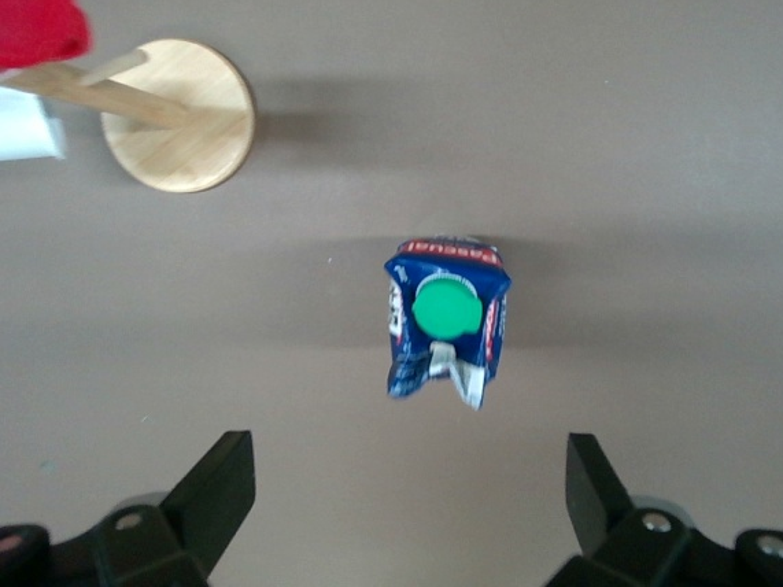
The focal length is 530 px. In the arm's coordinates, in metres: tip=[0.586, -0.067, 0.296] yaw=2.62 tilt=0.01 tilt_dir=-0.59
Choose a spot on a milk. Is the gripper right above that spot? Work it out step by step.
Milk: at (449, 310)
Where the gripper would land: (425, 364)
Offset right in the image ≈ 0.013 m
Offset up in the image ≈ 0.028 m
Image right, in the arm's axes = (cos(yaw), sin(yaw)) = (cos(2.62), sin(2.62)) = (-0.867, 0.498)
Image up, in the arm's axes = (-sin(yaw), cos(yaw)) = (-0.498, -0.867)
Move = offset right × image right + offset up × image up = 0.013 × (-0.867, 0.498) + 0.028 × (-0.498, -0.867) = (-0.025, -0.018) m
New position = tip + move = (0.586, -0.067) + (-0.025, -0.018) = (0.561, -0.085) m
Distance to move = √((-0.025)² + (-0.018)²) = 0.031 m
Lined up (within 0.02 m)? 0.031 ≥ 0.02, so no
